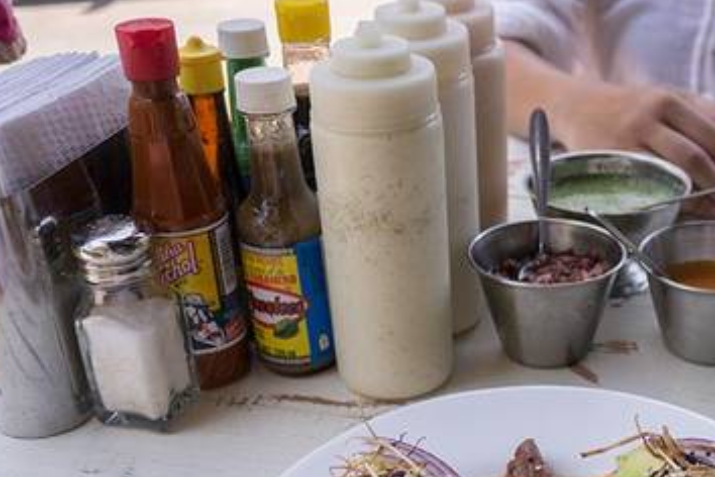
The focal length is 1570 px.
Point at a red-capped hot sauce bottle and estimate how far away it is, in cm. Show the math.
Location: (180, 201)
Edge pixels: (136, 19), (229, 383)
Size in pixels = sqrt((229 - 136)^2 + (383 - 19)^2) = 376 px
Real size: about 17.1 cm
Depth = focal length * real size / size in pixels = 1570 * 17.1 / 376 = 71.4 cm
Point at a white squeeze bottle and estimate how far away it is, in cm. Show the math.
Location: (384, 213)
Edge pixels: (364, 23), (396, 399)
Size in pixels = sqrt((396 - 364)^2 + (399 - 23)^2) = 377 px
Real size: about 17.0 cm
Depth = focal length * real size / size in pixels = 1570 * 17.0 / 377 = 70.8 cm
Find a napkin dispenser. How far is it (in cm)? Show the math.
Location: (31, 285)
Edge pixels: (11, 435), (55, 172)
Size in pixels = sqrt((55 - 11)^2 + (435 - 172)^2) = 267 px
Real size: about 11.9 cm
Depth = focal length * real size / size in pixels = 1570 * 11.9 / 267 = 70.0 cm
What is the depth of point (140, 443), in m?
0.733
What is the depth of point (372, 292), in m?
0.727
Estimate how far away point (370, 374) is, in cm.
75.3
